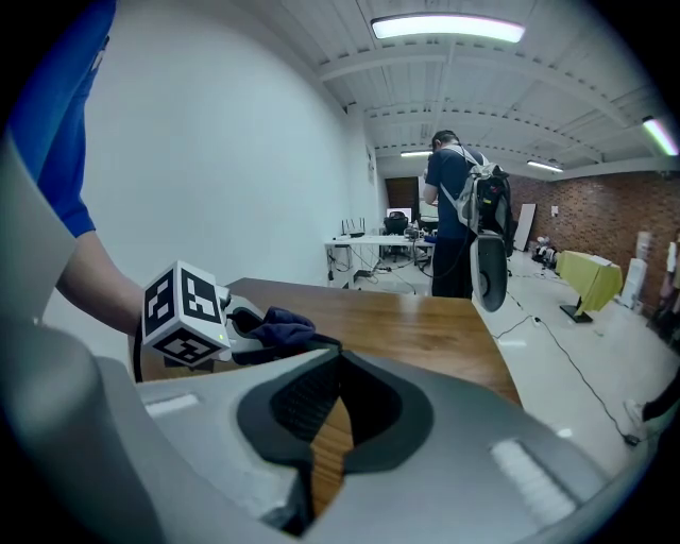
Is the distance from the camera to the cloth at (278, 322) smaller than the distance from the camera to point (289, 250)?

Yes.

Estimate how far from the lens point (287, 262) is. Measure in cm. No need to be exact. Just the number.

116

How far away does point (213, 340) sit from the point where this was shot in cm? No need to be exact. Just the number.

12

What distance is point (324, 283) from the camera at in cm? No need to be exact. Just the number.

169

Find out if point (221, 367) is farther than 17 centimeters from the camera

Yes.

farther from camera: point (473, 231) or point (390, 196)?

point (390, 196)

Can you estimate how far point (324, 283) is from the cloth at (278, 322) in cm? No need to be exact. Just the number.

147

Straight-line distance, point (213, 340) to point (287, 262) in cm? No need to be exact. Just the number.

108

